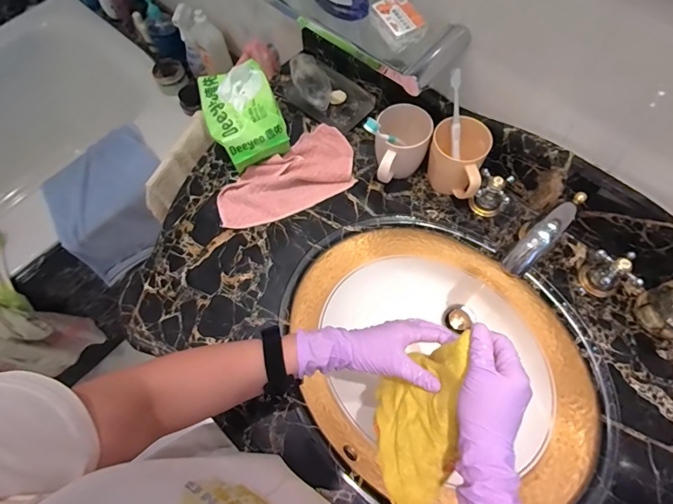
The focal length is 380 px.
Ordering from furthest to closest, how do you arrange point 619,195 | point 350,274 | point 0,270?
point 0,270
point 350,274
point 619,195

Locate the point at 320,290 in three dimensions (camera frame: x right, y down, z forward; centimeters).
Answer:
(-2.9, 6.7, 66.5)

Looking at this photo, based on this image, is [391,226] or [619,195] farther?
[391,226]

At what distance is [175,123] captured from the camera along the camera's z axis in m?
1.091

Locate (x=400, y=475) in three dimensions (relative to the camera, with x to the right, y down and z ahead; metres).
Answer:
(0.066, 0.232, 0.393)

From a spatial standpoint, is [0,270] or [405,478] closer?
[405,478]

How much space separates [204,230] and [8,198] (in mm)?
1402

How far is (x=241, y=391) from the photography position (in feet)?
1.348

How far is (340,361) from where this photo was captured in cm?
43.3

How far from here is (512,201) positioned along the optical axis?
63.3 centimetres

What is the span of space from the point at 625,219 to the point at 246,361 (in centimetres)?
53.1

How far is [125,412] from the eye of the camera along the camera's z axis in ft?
1.092

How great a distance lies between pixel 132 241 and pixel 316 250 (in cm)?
71.1

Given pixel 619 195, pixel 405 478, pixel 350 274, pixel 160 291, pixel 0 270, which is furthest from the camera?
pixel 0 270

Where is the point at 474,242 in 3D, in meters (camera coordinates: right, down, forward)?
(0.222, -0.016, 0.609)

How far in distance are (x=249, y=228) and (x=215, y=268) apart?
86mm

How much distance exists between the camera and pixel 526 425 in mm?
607

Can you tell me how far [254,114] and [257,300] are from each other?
294 millimetres

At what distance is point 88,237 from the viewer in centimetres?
98.6

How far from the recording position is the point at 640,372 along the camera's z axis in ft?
1.701

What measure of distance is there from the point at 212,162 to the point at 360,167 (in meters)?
0.270

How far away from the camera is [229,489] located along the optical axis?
1.010ft

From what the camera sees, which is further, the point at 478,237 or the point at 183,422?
the point at 478,237
